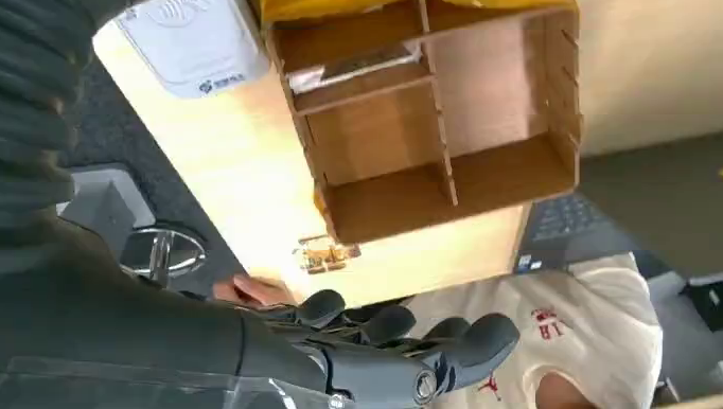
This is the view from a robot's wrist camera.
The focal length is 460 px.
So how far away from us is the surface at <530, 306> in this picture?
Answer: 72.0 cm
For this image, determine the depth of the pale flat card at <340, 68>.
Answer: 32.2 cm
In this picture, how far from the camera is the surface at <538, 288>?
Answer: 73.8 cm
